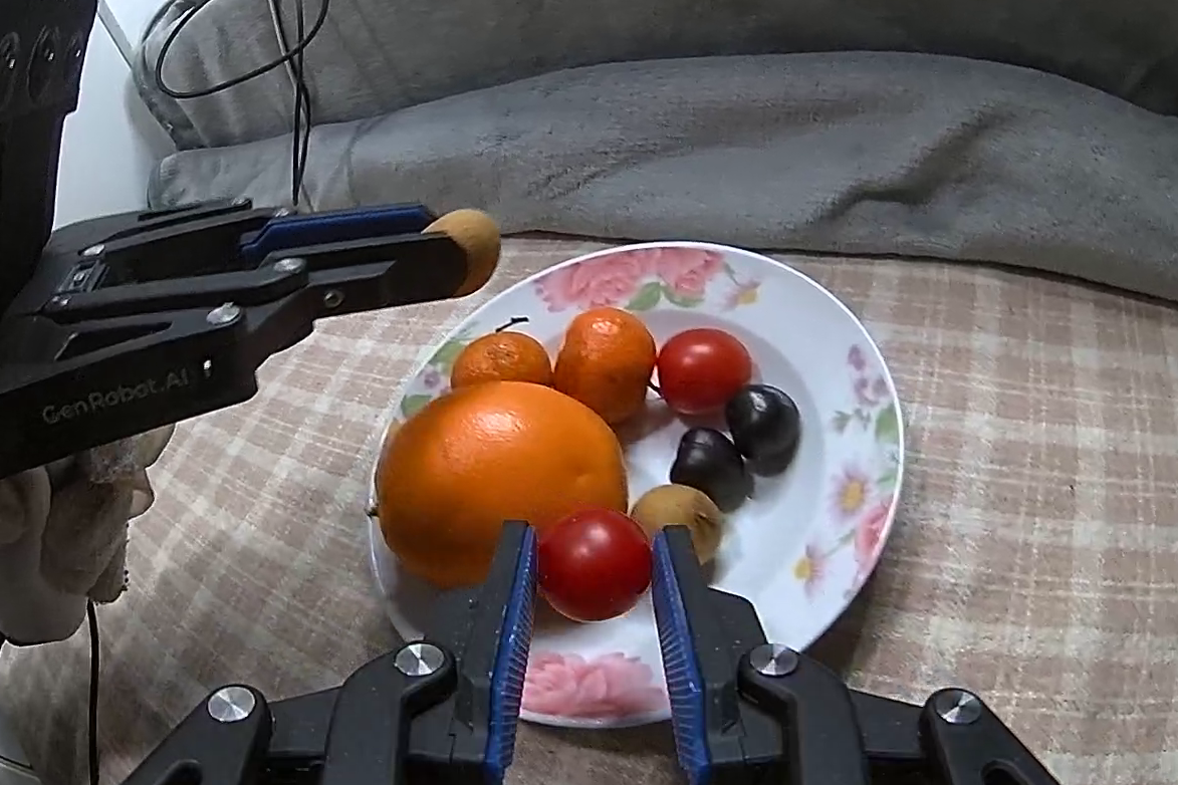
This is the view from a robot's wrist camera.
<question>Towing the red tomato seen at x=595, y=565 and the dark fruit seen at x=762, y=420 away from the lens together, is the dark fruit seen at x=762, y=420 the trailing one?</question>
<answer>No</answer>
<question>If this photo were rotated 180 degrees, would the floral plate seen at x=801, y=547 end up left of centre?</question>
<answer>Yes</answer>
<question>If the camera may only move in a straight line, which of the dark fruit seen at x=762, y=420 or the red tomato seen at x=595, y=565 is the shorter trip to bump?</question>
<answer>The red tomato</answer>
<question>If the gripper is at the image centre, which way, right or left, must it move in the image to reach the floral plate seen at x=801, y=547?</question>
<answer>Right</answer>
